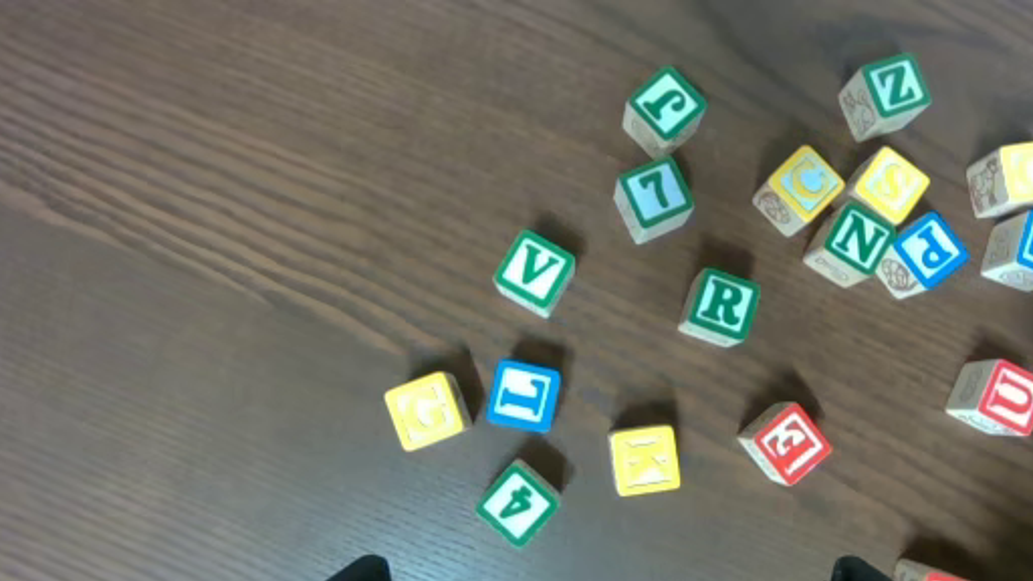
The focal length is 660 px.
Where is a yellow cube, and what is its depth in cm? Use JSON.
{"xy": [646, 462], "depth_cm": 31.4}
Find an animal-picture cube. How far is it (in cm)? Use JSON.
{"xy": [668, 103], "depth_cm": 32.8}
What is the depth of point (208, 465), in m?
0.332
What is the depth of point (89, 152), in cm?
34.1
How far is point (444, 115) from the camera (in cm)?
35.2
